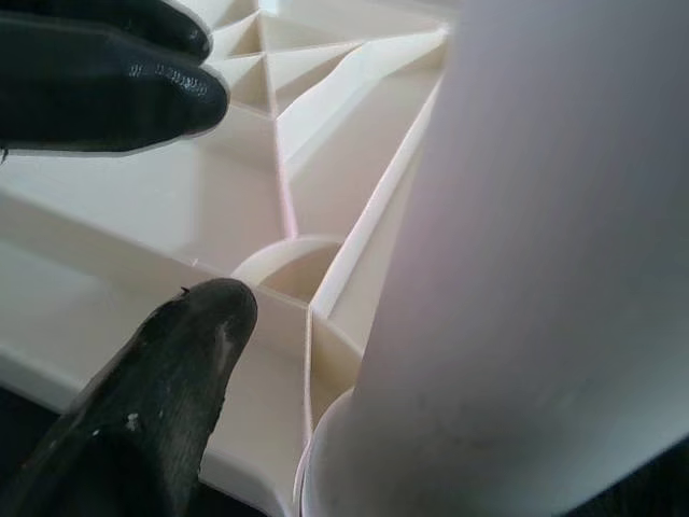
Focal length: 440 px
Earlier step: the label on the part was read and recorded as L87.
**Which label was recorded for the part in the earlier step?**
The recorded label was L87.

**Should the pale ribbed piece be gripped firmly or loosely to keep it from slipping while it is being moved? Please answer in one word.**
Firmly

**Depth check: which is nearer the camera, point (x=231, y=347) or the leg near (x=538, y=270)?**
Looks like the leg near (x=538, y=270).

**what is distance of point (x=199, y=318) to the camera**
Close to 3.0 inches.

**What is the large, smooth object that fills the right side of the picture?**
A pale grey cylindrical leg

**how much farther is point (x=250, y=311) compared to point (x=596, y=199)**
2.0 inches, approximately.

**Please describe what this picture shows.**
Dark gripper fingers are beside a cream-coloured plastic piece with raised ribs, with a large, smooth, pale grey cylindrical part on the right.

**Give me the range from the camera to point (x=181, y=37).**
Close to 4.4 inches.

